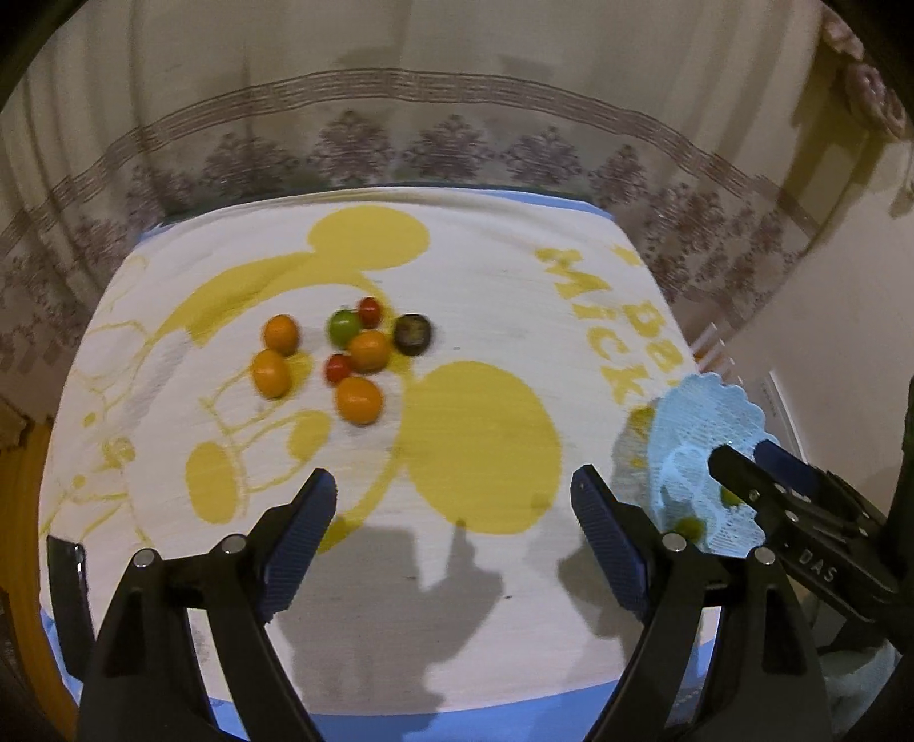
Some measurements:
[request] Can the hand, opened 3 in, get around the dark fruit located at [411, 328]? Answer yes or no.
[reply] yes
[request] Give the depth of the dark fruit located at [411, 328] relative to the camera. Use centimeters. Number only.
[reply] 31.5
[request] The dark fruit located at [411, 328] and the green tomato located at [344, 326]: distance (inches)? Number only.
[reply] 2.4
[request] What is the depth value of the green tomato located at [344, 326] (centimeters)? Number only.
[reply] 30.3
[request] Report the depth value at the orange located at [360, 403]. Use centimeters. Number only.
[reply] 26.9
